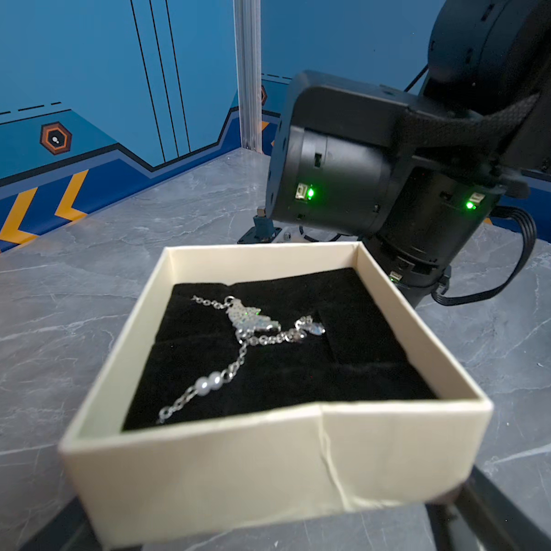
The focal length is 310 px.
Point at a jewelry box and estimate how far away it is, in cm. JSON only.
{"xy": [240, 472], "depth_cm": 5.9}
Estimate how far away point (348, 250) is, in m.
0.136
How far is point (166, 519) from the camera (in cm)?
6.0
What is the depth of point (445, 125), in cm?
13.7
